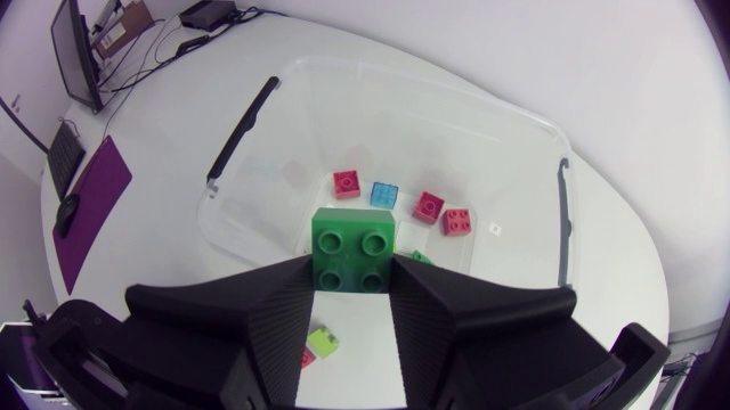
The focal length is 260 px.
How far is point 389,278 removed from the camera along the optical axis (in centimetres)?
9.7

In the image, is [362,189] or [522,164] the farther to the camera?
[362,189]

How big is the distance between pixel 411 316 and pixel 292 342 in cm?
3.7

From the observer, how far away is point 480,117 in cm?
21.2

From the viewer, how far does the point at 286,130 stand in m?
0.240

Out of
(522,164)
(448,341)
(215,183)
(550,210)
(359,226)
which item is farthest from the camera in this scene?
(522,164)

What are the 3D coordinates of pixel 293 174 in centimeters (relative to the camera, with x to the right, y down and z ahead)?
(-6.8, -1.9, 28.3)

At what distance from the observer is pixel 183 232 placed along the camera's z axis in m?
0.333

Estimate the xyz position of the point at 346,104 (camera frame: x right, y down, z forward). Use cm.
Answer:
(-0.9, -8.8, 25.1)

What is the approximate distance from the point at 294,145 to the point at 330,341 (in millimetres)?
216

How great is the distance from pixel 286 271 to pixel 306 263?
0.014 meters

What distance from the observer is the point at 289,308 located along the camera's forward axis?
66mm

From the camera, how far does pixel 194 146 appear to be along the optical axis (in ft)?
1.317

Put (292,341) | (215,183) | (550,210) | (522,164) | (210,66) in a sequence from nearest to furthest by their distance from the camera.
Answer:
(292,341) → (215,183) → (550,210) → (522,164) → (210,66)

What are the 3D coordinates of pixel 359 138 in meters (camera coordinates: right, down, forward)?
(0.006, -0.060, 0.288)

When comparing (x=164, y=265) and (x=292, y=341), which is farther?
(x=164, y=265)

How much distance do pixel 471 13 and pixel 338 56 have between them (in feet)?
0.930

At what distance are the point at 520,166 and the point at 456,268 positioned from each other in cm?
15.2

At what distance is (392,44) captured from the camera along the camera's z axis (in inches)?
20.19

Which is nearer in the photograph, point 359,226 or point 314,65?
point 359,226

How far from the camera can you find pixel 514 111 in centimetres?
19.2

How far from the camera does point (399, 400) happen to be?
23.7 centimetres

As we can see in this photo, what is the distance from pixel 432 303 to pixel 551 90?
1.661ft
